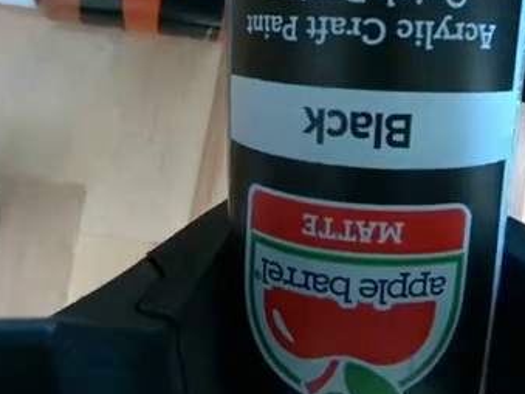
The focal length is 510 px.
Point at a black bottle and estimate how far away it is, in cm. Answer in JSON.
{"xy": [375, 89], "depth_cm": 5.9}
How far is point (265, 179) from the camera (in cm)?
6.6
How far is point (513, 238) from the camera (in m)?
0.08
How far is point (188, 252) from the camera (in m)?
0.08
